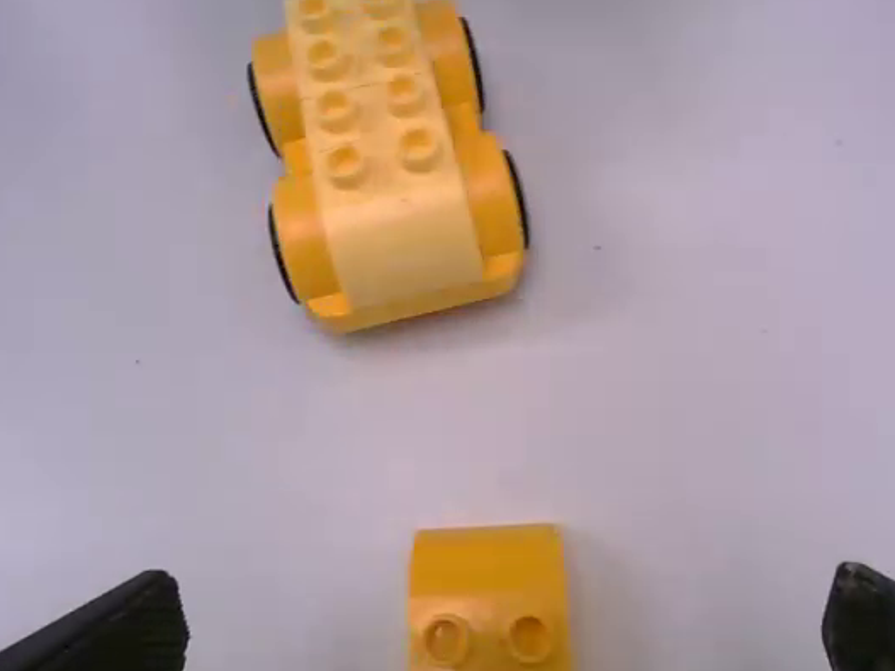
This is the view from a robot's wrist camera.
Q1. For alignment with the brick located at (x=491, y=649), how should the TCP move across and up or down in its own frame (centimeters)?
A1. In the tool frame, pointing the fingers straight at the brick located at (x=491, y=649) calls for a shift of 0.2 cm left and 2.7 cm down.

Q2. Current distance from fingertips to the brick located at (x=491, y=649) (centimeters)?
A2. The fingertips are 3.2 cm from the brick located at (x=491, y=649).

